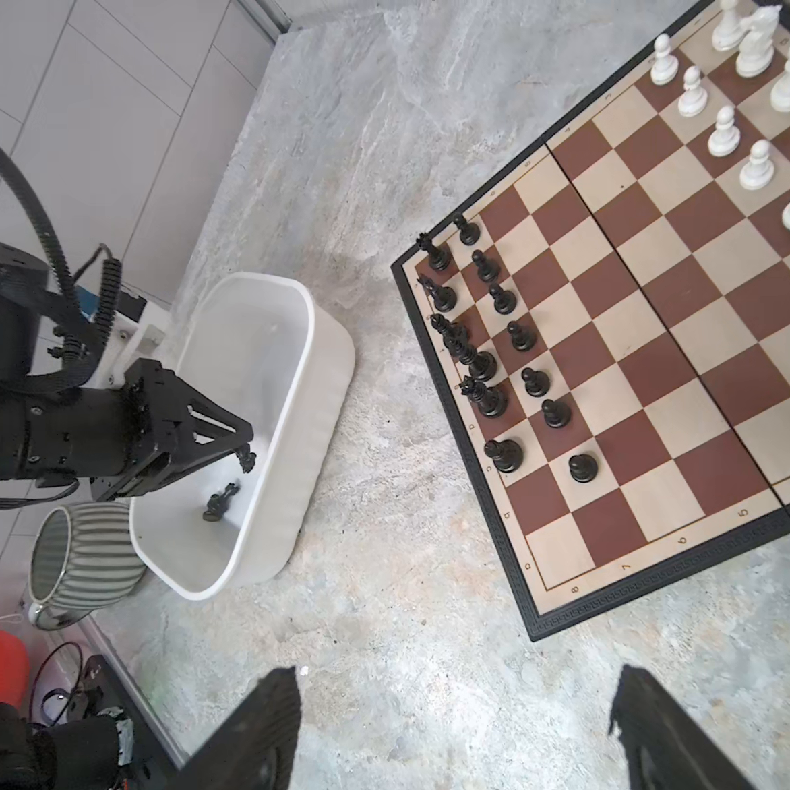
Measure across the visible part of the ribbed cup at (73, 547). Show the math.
True size ≈ 10.2 cm
Edge pixels: (62, 506), (92, 611)
Size in the image = √((92 − 62)² + (611 − 506)²) = 109 px
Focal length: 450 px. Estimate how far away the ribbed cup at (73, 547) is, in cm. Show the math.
Depth = focal length × true size / size in the image = 450 × 10.2 / 109 = 42.1 cm
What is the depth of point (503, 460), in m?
0.283
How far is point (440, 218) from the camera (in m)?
0.388
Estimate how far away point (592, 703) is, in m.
0.257
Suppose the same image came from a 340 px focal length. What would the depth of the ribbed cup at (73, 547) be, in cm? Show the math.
Depth = focal length × true size / size in the image = 340 × 10.2 / 109 = 31.8 cm
